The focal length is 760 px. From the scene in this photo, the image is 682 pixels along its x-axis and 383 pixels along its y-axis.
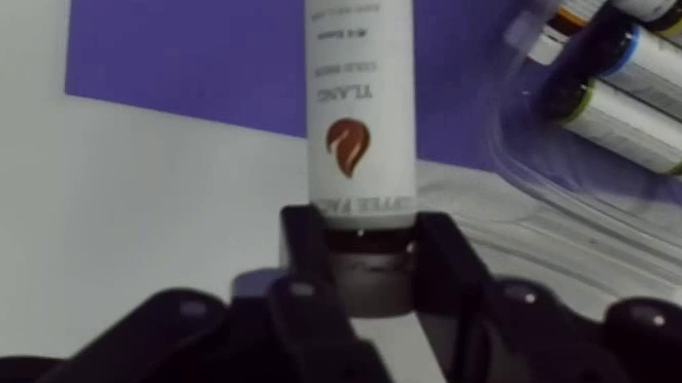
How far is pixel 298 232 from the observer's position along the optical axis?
0.511 ft

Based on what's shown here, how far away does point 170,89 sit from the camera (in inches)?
12.56

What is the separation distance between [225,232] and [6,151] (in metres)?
0.109

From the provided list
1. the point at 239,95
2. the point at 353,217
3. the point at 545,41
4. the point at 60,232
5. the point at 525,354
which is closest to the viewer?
the point at 525,354

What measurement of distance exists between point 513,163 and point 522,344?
249 mm

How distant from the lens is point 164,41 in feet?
1.009

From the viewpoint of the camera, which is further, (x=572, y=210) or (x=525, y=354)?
(x=572, y=210)

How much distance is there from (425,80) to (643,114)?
0.280 ft

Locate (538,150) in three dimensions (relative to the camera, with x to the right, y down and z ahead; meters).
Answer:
(0.086, -0.018, 0.352)

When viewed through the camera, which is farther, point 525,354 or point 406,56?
point 406,56

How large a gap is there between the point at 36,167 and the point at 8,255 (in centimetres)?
5.5

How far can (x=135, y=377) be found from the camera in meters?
0.100

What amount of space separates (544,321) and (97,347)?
70mm

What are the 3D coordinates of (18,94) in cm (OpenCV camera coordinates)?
(-14.1, -4.3, 31.4)

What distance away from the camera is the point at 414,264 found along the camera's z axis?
171 millimetres

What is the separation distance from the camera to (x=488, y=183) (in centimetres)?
36.0

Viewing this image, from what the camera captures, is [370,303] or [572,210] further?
[572,210]

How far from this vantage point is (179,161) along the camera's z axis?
1.111ft

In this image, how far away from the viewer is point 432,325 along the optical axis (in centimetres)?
15.8

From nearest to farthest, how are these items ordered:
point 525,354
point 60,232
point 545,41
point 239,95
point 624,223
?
point 525,354 → point 545,41 → point 239,95 → point 60,232 → point 624,223

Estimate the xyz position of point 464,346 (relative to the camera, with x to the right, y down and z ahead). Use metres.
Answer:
(0.022, 0.028, 0.143)

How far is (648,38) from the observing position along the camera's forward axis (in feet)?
1.004

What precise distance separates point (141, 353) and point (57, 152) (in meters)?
0.250
